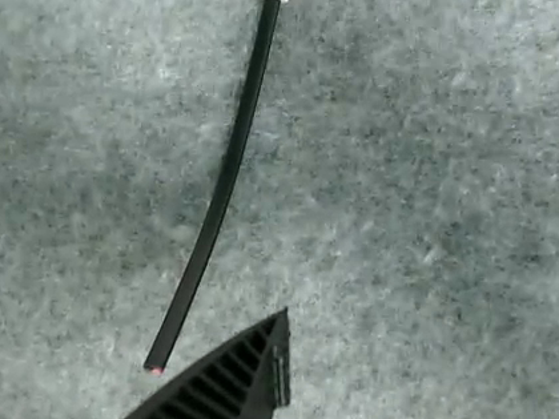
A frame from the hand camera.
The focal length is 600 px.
What's the camera depth reading for the spot at (249, 99)?
Answer: ~7.9 in
How far away does the spot at (41, 281) sit from the point where this was shot?
Answer: ~8.1 in
what depth is the spot at (210, 145) at
Answer: ~7.9 in
is the spot at (330, 386) closer than 5 in to the camera
(Y/N)
Answer: N
I need the actual distance from the spot at (210, 145) to the spot at (462, 27), not the on-screen one.
Answer: ~3.6 in
The spot at (366, 248) is how far from the camera?
Answer: ~7.5 in
How far does the camera sit from the spot at (462, 27)?
Answer: ~7.7 in
Now find how far the spot at (330, 386) is from the spot at (249, 99).
Answer: ~3.8 in
